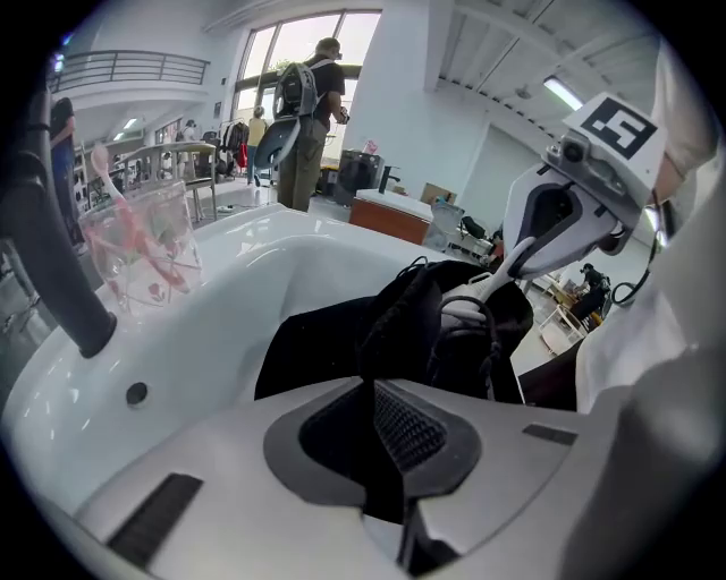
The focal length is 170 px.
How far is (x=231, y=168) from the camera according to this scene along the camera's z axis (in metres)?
2.92

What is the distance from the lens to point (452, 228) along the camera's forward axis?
255.2cm

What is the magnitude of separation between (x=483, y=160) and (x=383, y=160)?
5.671ft

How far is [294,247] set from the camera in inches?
8.89

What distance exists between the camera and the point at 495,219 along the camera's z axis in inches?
101.32

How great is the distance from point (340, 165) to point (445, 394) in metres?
3.01

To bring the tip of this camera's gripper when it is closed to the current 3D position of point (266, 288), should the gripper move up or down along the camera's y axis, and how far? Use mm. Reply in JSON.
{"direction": "up", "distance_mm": 59}

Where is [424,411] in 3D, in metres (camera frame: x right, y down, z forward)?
(0.025, 0.051, 0.062)

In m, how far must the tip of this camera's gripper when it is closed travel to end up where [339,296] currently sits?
0.16

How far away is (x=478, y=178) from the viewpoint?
231.2 cm

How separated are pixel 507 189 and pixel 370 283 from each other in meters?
3.68

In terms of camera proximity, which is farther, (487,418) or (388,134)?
(388,134)

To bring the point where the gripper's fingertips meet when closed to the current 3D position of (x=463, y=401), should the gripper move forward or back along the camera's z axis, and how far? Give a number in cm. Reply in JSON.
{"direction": "back", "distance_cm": 4.7}

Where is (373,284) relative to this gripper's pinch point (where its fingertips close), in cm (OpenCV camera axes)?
(0.4, -6.4, 13.9)

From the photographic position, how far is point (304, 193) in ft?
4.49

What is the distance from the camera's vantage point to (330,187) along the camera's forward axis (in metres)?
2.76

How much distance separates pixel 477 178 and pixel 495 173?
0.36m

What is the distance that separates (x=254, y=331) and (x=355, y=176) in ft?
9.11

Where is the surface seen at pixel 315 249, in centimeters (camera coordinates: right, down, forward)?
(-7.2, -6.3, 24.0)

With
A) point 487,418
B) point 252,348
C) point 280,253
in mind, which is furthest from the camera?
point 280,253

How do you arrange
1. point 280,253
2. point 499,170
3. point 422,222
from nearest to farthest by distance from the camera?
point 280,253 → point 422,222 → point 499,170

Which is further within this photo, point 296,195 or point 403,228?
point 296,195

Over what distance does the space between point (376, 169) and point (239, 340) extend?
2.79 m

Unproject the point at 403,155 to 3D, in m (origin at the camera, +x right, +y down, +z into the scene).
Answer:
(0.634, -2.300, 2.381)

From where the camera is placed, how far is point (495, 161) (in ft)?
6.77

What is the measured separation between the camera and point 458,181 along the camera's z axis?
2.44 metres

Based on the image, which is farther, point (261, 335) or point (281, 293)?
point (281, 293)
